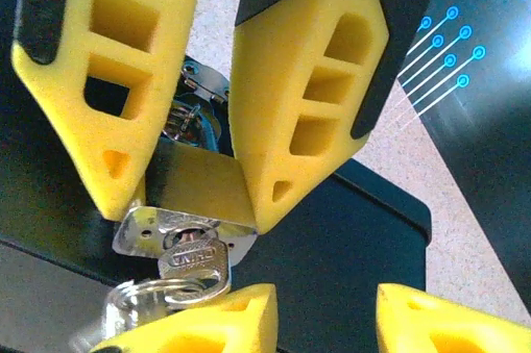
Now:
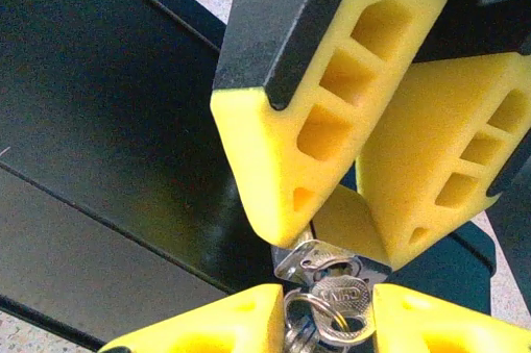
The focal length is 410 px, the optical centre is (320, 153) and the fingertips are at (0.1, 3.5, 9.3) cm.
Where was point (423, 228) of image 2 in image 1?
[284, 182]
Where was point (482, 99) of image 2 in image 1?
[310, 29]
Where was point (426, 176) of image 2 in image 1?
[272, 124]
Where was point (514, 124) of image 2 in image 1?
[363, 54]
